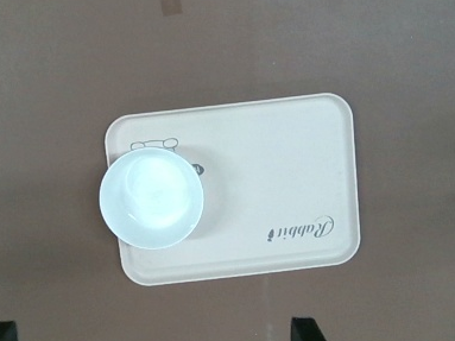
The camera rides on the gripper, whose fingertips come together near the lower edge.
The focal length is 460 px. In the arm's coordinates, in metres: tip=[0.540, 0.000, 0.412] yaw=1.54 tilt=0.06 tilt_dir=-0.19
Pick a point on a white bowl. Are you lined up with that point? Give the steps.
White bowl: at (151, 189)
Spot straight below the gripper: (179, 160)
Offset right in the image ~ -0.036 m
Offset up in the image ~ -0.041 m
Image right, in the arm's axes = (cos(yaw), sin(yaw)) = (cos(1.54), sin(1.54)) = (0.031, 1.000)
Image up, in the arm's axes = (-sin(yaw), cos(yaw)) = (-1.000, 0.031)
Move = offset right * image right + offset up * image up = -0.036 * (0.031, 1.000) + (-0.041) * (-1.000, 0.031) = (0.040, -0.037) m
New position = tip + move = (0.540, 0.000) + (0.040, -0.037) = (0.580, -0.037) m
Length of the move = sqrt(0.040**2 + (-0.037)**2) = 0.054 m
Lined up (within 0.02 m)? 0.054 >= 0.02, so no
